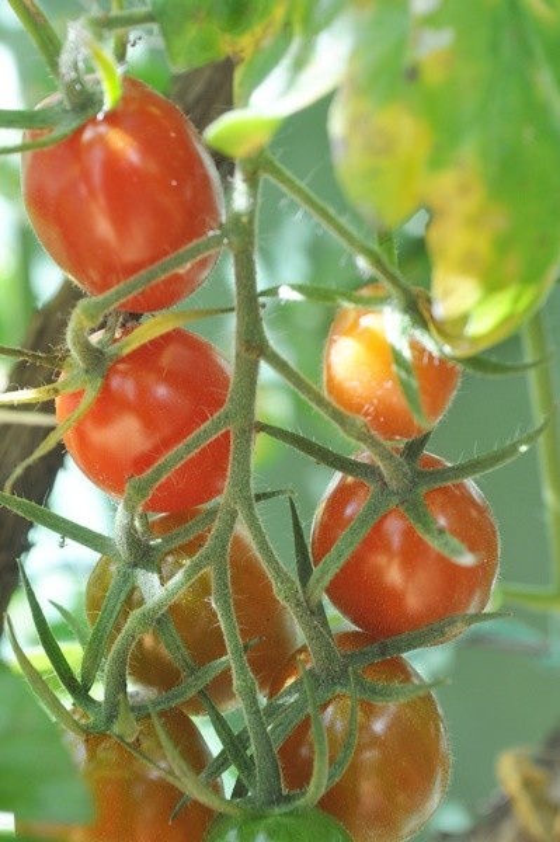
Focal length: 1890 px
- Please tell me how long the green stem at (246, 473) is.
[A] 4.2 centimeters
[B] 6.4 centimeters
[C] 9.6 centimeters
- [C] 9.6 centimeters
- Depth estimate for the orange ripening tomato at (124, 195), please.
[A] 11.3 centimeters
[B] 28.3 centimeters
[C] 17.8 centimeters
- [B] 28.3 centimeters
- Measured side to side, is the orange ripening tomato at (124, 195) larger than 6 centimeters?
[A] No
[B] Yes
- [A] No
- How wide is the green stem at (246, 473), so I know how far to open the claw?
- 0.3 centimeters
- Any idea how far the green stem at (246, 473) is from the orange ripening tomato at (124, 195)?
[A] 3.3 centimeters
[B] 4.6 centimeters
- [B] 4.6 centimeters
